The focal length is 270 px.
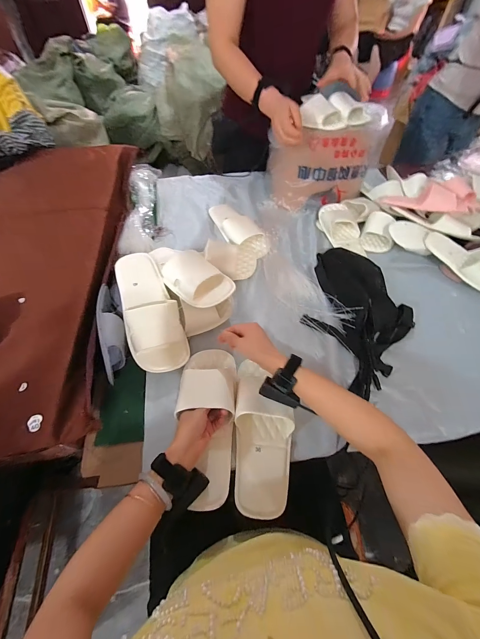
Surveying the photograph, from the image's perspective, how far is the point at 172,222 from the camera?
0.838 meters

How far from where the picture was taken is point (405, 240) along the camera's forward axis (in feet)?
2.474

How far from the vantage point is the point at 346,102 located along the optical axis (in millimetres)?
756

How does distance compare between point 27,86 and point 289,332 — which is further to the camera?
point 27,86

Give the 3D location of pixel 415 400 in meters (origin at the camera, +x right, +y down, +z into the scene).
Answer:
(0.361, 0.166, 0.545)

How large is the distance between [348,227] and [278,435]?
631 mm

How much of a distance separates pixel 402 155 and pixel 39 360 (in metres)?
1.555

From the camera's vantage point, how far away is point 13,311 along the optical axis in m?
0.519

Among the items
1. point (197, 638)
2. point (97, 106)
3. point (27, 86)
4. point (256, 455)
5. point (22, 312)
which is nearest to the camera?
point (197, 638)

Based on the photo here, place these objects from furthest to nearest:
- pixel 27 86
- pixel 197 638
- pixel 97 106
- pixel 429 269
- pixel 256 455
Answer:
pixel 97 106 → pixel 27 86 → pixel 429 269 → pixel 256 455 → pixel 197 638

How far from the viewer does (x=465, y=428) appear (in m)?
0.495

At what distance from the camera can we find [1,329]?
1.616 ft

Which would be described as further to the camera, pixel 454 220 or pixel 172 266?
pixel 454 220

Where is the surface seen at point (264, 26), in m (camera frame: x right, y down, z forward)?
(0.068, -0.830, 0.750)

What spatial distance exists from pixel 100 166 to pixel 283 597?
1093 millimetres

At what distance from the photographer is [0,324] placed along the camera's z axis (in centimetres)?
49.7

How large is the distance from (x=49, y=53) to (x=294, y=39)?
6.177 ft

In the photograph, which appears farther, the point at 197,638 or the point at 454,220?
the point at 454,220

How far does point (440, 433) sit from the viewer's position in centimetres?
50.5

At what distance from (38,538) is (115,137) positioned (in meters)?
2.444

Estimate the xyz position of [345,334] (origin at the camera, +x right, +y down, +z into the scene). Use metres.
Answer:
(0.239, 0.033, 0.598)

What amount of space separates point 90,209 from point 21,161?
0.297m

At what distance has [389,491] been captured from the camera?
329 millimetres
